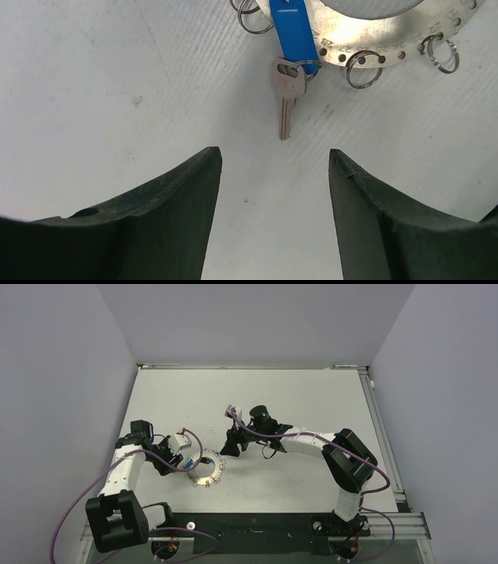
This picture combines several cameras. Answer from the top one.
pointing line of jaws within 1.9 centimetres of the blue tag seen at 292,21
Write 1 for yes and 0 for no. 0
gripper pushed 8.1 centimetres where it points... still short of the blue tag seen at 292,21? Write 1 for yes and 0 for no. 0
